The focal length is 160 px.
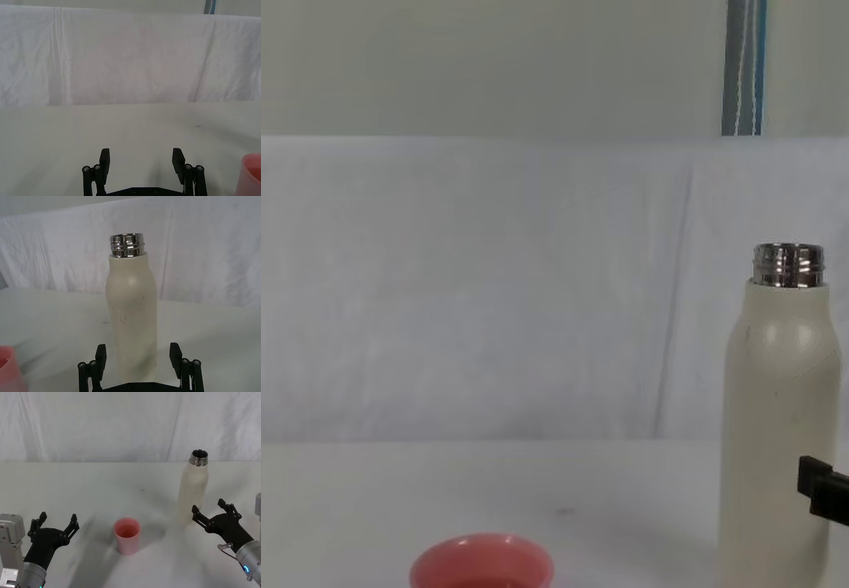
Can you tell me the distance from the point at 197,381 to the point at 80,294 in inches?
23.27

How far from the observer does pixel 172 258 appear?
52.1 cm

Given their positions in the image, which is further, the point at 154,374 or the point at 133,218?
the point at 133,218

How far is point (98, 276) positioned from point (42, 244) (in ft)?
0.926

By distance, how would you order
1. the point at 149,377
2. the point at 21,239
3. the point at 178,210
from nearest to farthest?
the point at 149,377
the point at 178,210
the point at 21,239

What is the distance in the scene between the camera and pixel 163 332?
1.264 feet

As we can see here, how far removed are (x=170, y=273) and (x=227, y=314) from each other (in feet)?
0.703

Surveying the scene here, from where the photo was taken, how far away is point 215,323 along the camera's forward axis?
397 millimetres

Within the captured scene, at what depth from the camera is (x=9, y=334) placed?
432mm

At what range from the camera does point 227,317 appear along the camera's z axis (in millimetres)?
416

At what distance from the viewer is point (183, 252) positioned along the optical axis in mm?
501

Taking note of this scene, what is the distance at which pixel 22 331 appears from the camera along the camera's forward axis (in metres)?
0.441

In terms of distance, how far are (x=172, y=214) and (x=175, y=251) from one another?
0.109 m

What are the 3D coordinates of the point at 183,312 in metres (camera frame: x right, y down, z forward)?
(0.151, 0.046, 0.461)

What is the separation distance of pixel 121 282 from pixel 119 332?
0.070m

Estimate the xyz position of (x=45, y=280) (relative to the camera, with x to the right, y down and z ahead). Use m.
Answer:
(-0.413, -0.076, 0.766)

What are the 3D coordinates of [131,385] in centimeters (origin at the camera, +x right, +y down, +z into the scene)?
(0.0, 7.1, 12.7)

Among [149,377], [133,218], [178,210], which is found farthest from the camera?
[133,218]

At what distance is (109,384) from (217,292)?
0.440 meters

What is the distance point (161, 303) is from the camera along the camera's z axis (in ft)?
1.729

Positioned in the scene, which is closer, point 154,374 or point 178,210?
point 154,374

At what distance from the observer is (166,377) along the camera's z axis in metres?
0.271

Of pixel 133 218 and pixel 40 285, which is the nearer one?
pixel 133 218
